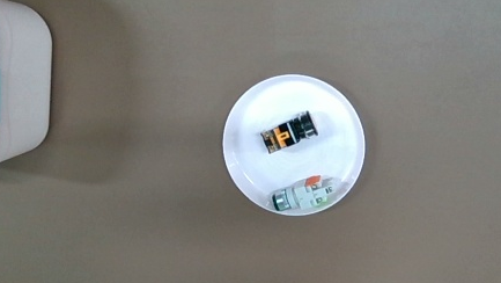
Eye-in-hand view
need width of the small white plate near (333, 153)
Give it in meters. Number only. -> 0.18
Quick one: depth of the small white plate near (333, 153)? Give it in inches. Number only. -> 23
